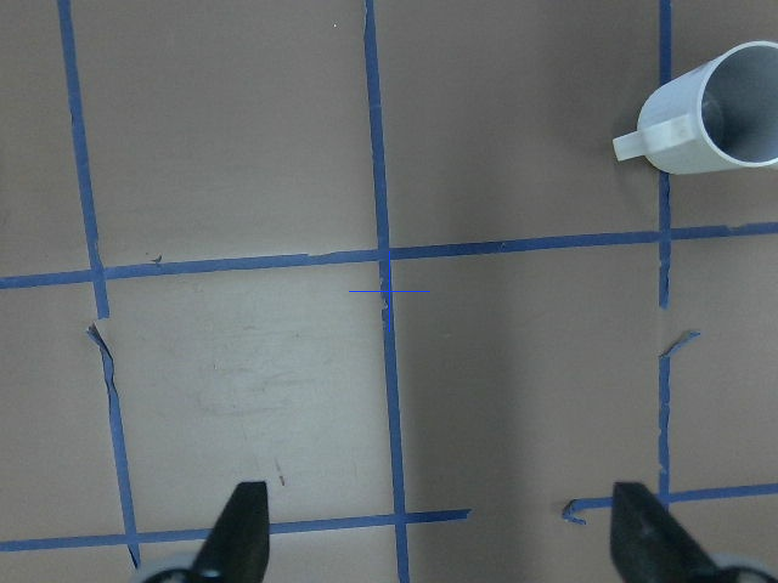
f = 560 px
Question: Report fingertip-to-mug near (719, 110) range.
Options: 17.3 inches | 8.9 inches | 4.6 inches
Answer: 17.3 inches

